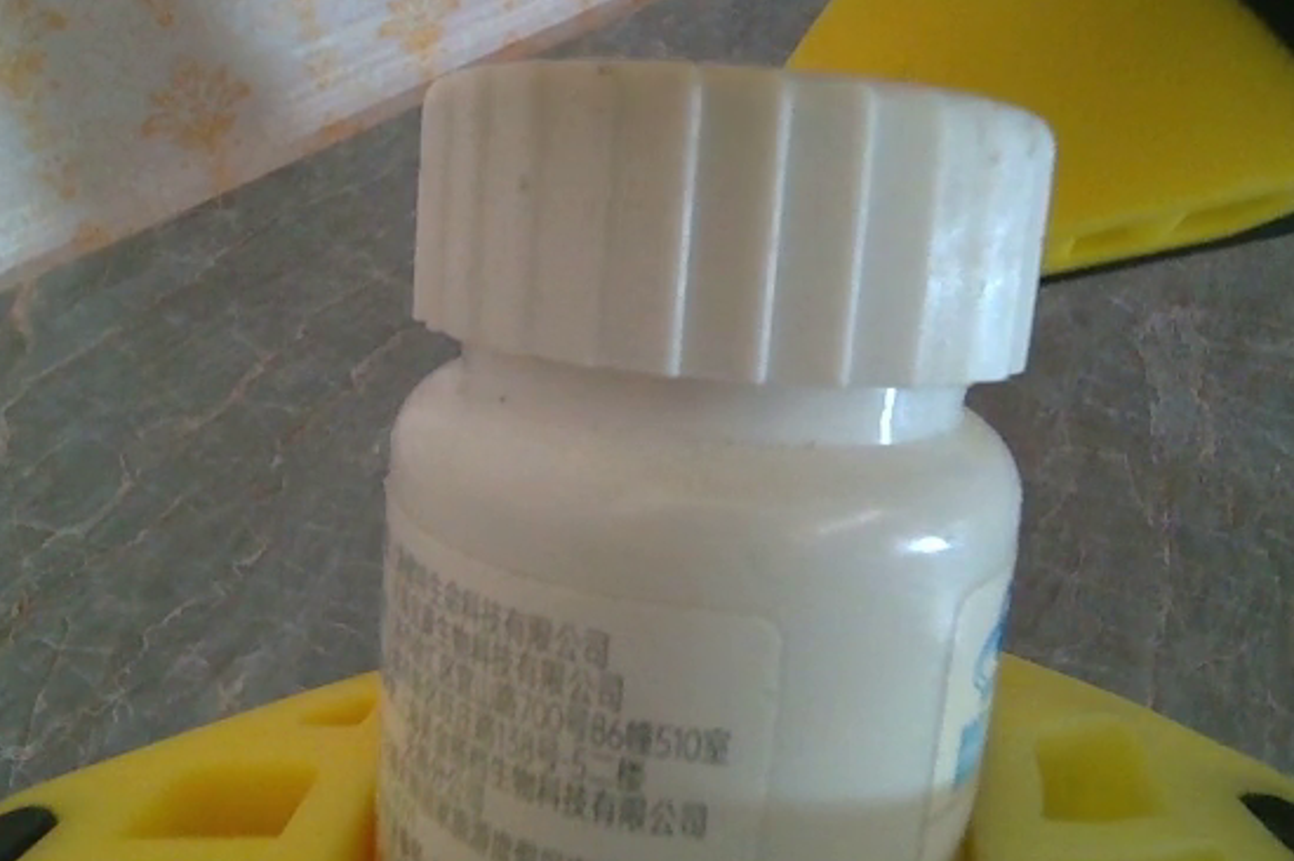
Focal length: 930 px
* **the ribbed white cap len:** 4 cm.
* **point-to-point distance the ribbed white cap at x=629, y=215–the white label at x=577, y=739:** 3 cm.
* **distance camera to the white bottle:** 5 cm.
